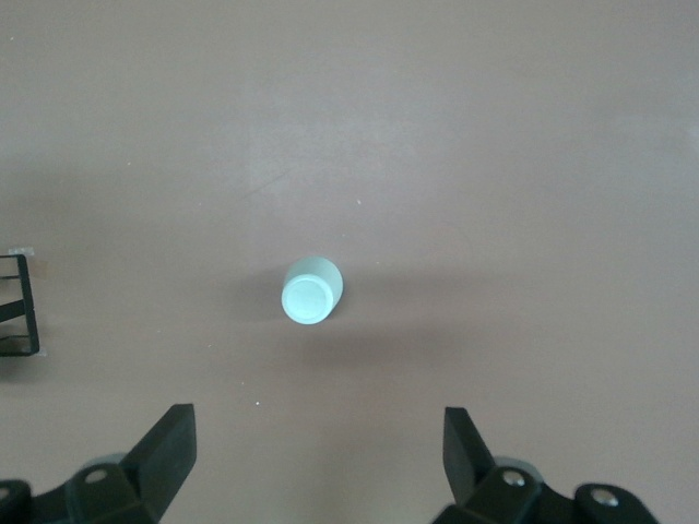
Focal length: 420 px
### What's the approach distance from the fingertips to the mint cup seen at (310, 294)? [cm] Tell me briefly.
The mint cup seen at (310, 294): 29.8 centimeters.

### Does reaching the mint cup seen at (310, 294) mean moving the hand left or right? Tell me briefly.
left

